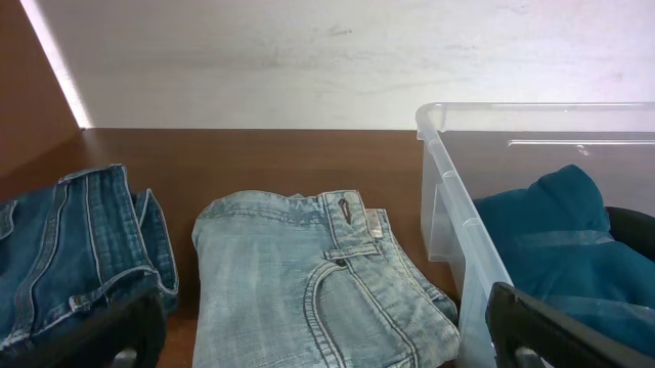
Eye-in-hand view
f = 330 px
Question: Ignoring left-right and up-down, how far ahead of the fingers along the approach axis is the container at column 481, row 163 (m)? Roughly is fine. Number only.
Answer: 0.26

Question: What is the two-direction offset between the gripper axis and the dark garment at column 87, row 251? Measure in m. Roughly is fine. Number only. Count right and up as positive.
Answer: (-0.21, -0.10)

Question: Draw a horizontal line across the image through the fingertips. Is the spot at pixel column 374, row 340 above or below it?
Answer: below

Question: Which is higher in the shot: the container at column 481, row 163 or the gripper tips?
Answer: the container at column 481, row 163

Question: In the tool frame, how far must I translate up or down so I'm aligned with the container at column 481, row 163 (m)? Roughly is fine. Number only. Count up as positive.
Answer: -0.07

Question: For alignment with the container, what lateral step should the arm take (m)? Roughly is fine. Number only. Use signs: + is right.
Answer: +0.17

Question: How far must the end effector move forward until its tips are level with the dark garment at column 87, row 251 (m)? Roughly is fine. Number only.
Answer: 0.16

